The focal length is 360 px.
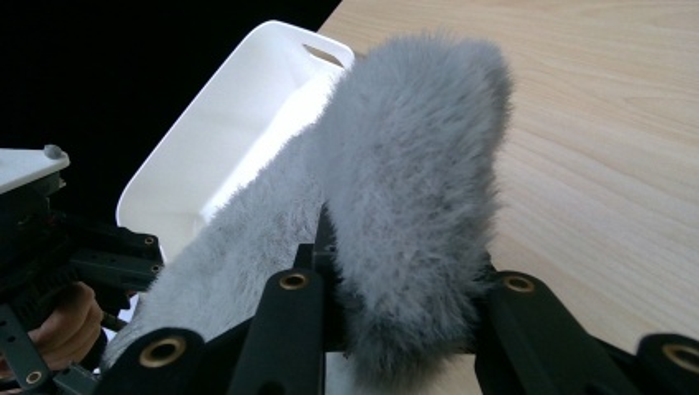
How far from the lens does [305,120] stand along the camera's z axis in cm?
43.9

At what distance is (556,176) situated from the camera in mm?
259

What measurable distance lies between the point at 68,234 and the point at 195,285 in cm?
11.8

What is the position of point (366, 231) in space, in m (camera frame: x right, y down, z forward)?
(0.004, 0.007, 0.074)

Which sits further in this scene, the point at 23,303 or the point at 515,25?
the point at 515,25

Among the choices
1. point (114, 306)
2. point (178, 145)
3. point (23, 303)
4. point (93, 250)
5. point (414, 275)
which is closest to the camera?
point (414, 275)

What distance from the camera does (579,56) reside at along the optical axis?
0.288 m

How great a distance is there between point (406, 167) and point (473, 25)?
0.355 metres

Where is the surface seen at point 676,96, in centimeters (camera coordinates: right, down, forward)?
(22.1, -6.8, 24.0)

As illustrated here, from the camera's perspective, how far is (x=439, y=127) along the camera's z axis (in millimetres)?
73

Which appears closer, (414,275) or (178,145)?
(414,275)

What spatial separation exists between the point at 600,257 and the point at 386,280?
0.217 m

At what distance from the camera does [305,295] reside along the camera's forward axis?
0.225 feet

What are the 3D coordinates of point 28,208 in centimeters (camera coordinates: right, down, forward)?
(-16.4, 0.5, 18.2)

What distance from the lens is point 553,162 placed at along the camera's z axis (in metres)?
0.264

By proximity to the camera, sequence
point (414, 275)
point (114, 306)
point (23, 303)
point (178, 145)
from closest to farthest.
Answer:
point (414, 275) → point (23, 303) → point (114, 306) → point (178, 145)

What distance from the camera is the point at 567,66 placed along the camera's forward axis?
0.951 ft

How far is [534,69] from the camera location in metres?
0.304

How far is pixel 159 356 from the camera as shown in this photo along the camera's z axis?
0.055 m

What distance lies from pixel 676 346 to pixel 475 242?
0.110 feet

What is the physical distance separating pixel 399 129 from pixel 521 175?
232 mm

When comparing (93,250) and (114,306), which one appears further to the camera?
(114,306)

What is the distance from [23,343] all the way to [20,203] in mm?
67
